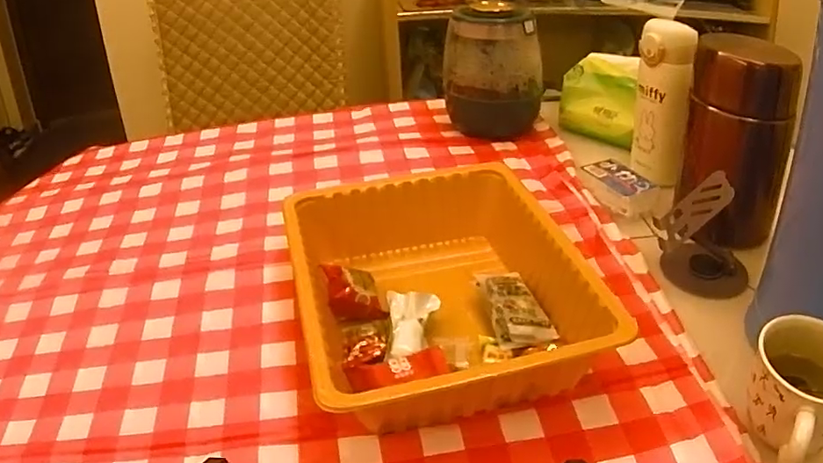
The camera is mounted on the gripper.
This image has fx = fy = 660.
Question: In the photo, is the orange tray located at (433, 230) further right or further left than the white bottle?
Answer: Left.

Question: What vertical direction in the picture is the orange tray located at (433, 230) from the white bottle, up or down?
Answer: Down.

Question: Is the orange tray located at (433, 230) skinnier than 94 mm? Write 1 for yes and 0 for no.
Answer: 0

